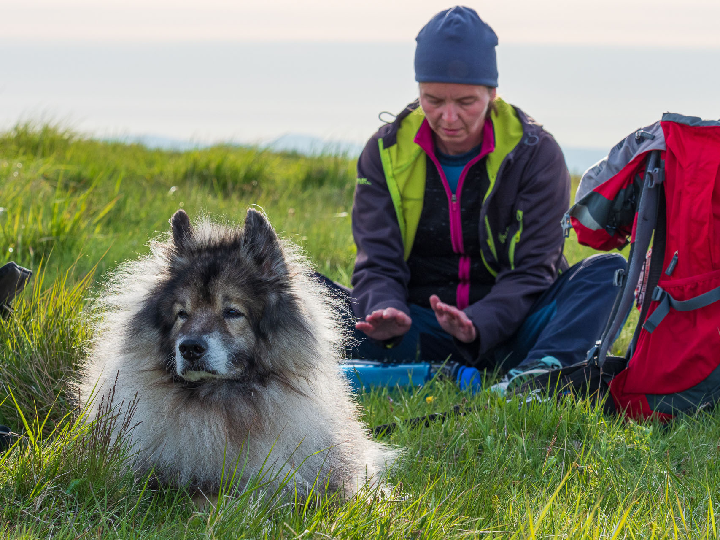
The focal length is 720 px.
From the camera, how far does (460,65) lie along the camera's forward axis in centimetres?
384

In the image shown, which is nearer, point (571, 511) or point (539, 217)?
point (571, 511)

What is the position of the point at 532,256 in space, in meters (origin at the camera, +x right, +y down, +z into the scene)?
(0.99, -0.08, 4.12)

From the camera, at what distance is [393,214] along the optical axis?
434 cm

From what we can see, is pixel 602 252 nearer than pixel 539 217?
No

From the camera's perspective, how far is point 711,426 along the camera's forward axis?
128 inches

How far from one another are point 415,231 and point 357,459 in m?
1.89

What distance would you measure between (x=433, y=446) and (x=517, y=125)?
81.7 inches

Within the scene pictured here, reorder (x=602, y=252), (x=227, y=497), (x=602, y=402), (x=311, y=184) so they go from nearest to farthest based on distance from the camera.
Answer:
(x=227, y=497), (x=602, y=402), (x=602, y=252), (x=311, y=184)

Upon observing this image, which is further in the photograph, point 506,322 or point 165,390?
point 506,322

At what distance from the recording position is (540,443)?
304 cm

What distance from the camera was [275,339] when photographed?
2.68m

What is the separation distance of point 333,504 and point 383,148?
2432mm

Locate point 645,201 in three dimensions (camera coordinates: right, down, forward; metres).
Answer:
(1.35, -0.32, 3.35)

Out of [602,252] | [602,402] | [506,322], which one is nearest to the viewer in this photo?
[602,402]

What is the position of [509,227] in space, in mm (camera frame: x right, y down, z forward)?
(874, -250, 4178)

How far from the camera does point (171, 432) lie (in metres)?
2.60

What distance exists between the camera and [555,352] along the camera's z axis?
12.6 feet

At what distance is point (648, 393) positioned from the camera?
3.51 m

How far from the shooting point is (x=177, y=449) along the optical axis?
257 centimetres

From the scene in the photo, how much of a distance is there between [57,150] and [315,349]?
24.0 feet

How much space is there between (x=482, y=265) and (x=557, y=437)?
147 cm

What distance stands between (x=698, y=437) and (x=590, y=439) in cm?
55
